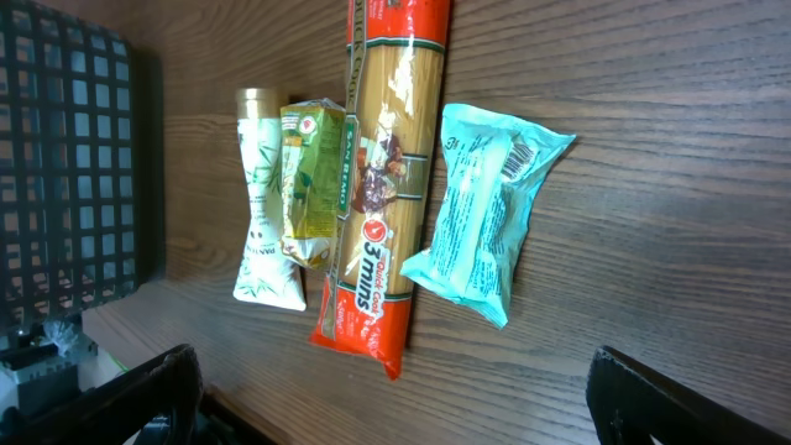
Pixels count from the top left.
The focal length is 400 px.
how far is the green packet near (312, 118) away from the gripper tips
I need it in millimeters. 260 millimetres.
What's the approach distance from the fingertips to the teal packet near (501, 150), in millimeters? 167 millimetres.
Tell me how to nudge the arm so it's aiming right at the teal packet near (501, 150). I need it in millimeters. Right by 65 millimetres / up by 9 millimetres.
